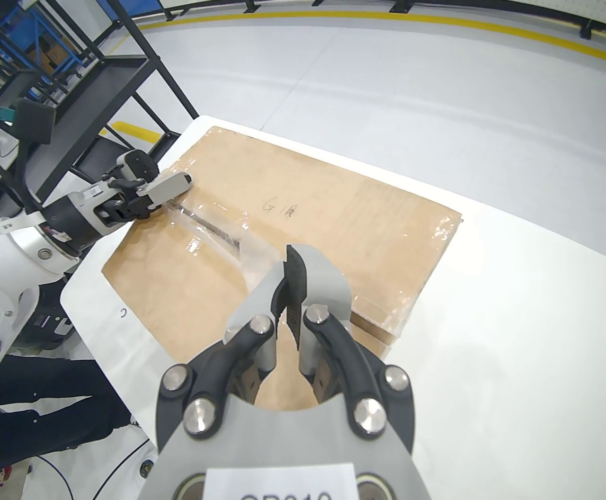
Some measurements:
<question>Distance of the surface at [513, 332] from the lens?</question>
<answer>27.6cm, roughly.</answer>
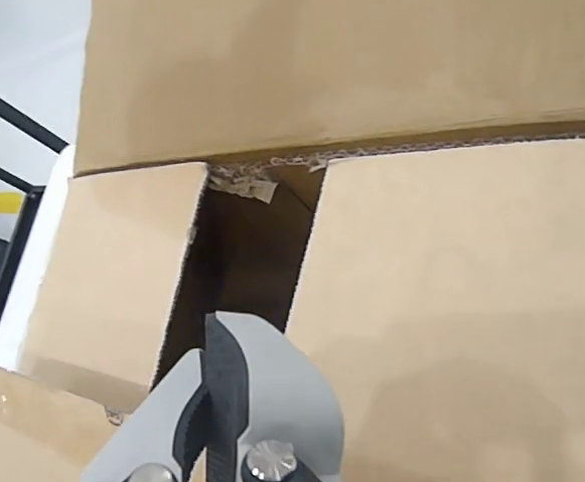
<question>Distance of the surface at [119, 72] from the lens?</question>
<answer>30.4cm, roughly.</answer>
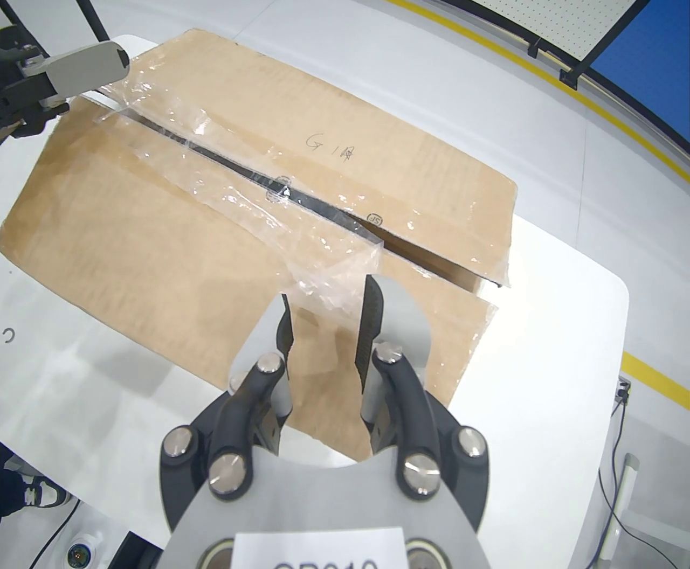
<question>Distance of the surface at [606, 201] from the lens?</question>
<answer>126.0cm, roughly.</answer>
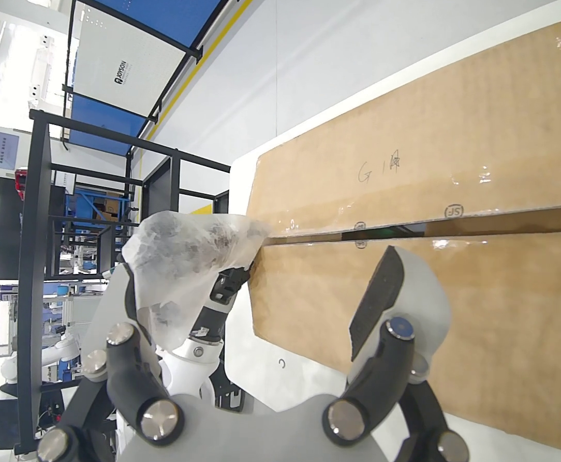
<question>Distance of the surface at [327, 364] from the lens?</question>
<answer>22.7cm, roughly.</answer>
